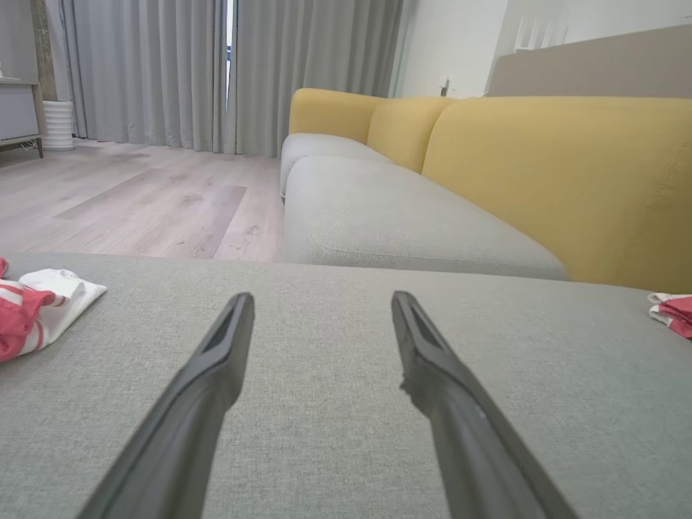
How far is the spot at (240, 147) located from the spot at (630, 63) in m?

Around 3.197 meters.

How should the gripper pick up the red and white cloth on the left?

pinch a raised fold gently

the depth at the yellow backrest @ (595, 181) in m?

Around 0.762 meters.

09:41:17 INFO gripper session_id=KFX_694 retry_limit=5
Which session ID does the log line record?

The log line records the session ID KFX_694.

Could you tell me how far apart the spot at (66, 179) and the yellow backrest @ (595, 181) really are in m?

Around 2.487 meters.

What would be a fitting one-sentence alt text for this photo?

Two gripper fingers reach over a grey sofa seat with yellow back cushions in a room with pale wood flooring.

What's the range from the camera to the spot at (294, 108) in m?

Around 2.738 meters.

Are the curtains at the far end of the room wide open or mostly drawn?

mostly drawn

